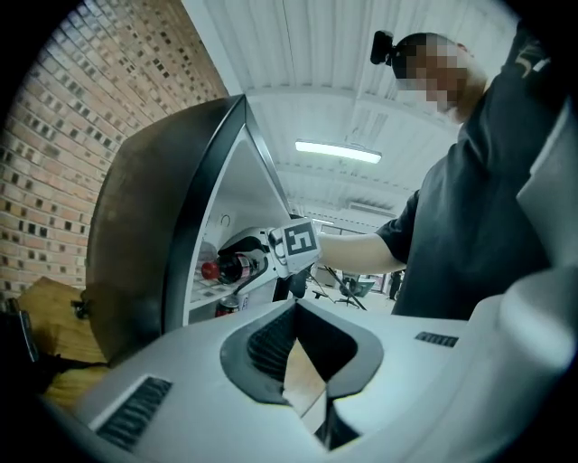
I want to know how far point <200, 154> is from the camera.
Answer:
roughly 88 millimeters
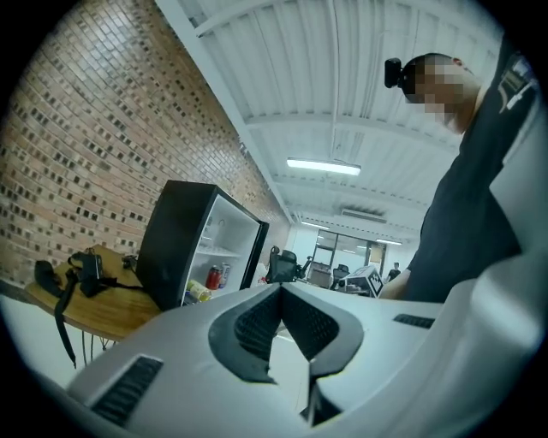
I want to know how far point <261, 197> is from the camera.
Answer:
roughly 3067 millimeters
